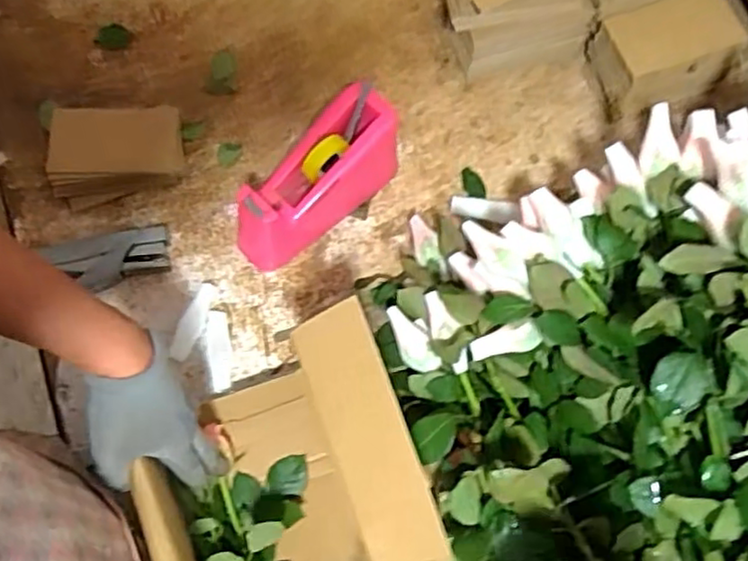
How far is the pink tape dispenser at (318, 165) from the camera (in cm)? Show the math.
Endpoints: (242, 254), (393, 109)
Physical size ≈ 22.6 cm
Size in the image = √((393 − 242)² + (254 − 109)²) = 209 px
Focal length ≈ 690 px
Distance = focal length × physical size ÷ size in the image = 690 × 22.6 ÷ 209 = 74.6 cm
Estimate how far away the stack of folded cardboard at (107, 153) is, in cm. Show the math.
Endpoints: (46, 157), (185, 157)
Physical size ≈ 15.4 cm
Size in the image = 185 − 46 = 139 px
Distance = focal length × physical size ÷ size in the image = 690 × 15.4 ÷ 139 = 76.4 cm
